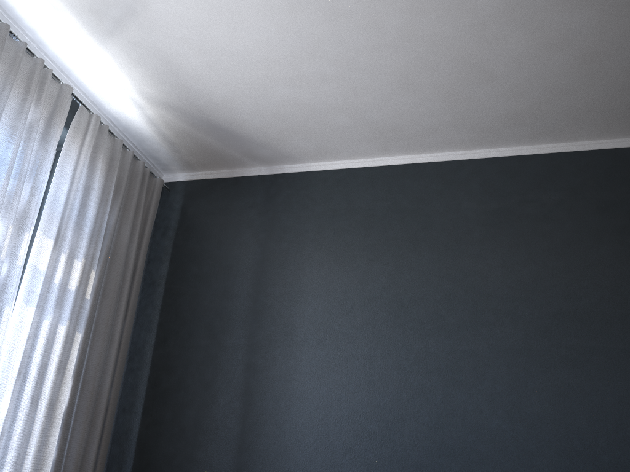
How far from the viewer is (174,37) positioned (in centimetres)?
281

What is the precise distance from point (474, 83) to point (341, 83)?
2.40 ft

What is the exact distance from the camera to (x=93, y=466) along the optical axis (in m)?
2.91

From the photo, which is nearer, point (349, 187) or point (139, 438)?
point (139, 438)

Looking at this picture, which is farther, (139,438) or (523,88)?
(139,438)

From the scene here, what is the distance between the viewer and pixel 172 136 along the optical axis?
3.66 meters

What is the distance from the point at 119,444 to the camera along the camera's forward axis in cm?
339

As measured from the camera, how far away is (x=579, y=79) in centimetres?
291

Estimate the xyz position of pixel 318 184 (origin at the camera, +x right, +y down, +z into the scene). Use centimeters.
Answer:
(3, -42, 379)

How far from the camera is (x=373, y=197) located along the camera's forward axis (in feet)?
12.0

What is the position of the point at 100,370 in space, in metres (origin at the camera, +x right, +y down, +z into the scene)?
(-1.19, 0.69, 3.02)

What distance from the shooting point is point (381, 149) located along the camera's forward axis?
3633 millimetres

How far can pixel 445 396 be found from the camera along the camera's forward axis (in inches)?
119

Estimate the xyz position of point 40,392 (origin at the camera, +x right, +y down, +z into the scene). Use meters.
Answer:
(-1.31, 0.70, 2.60)

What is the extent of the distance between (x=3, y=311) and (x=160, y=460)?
143cm

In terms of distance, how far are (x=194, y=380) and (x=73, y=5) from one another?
2.21 metres

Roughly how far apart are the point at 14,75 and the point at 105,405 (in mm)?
1768

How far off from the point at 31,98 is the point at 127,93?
28.7 inches

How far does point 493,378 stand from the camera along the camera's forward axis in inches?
118

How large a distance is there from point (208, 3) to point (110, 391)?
217 cm

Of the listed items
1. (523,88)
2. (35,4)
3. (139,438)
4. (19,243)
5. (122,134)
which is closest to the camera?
(19,243)

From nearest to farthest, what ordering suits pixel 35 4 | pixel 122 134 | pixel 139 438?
pixel 35 4
pixel 139 438
pixel 122 134
